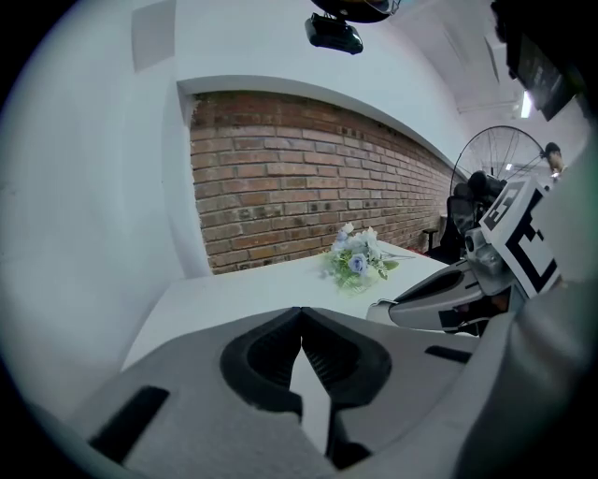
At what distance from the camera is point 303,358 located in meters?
0.156

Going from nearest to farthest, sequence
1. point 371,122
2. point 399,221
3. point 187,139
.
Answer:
point 187,139
point 371,122
point 399,221

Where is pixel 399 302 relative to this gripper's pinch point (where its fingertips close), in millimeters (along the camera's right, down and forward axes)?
(113, 23, 30)

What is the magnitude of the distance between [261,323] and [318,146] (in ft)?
2.407

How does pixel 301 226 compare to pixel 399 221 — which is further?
pixel 399 221

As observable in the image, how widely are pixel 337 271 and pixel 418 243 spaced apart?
4.574ft

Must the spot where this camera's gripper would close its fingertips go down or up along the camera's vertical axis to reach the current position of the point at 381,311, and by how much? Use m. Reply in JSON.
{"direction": "down", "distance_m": 0.036}

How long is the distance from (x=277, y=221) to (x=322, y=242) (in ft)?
0.877

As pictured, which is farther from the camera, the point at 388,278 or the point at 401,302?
the point at 388,278

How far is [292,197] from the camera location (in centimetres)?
61.9

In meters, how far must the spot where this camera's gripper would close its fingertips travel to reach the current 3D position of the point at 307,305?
0.165

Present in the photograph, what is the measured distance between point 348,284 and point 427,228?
5.239 feet

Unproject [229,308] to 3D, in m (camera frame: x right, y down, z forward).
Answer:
(-0.140, 0.139, 0.251)

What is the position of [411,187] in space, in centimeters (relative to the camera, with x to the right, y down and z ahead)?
(94.3, -43.4, 95.7)

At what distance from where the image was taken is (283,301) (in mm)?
272

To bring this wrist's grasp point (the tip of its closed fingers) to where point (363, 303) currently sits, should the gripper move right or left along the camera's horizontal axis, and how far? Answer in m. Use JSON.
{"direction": "right", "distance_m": 0.117}

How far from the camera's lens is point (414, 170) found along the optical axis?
936 millimetres

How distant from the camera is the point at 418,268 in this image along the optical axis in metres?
0.337

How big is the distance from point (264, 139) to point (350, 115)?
53.1 cm

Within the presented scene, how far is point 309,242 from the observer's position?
2.310 ft

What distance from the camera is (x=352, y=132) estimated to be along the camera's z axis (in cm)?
65.0

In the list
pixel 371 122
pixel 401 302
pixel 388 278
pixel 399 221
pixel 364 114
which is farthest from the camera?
pixel 399 221

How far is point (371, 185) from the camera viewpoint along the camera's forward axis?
0.778 meters

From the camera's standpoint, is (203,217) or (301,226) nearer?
(203,217)

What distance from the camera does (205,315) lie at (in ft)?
0.743

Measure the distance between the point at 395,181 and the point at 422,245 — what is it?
891 millimetres

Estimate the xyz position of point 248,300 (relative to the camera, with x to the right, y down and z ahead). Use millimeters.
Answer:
(-108, 130, 274)
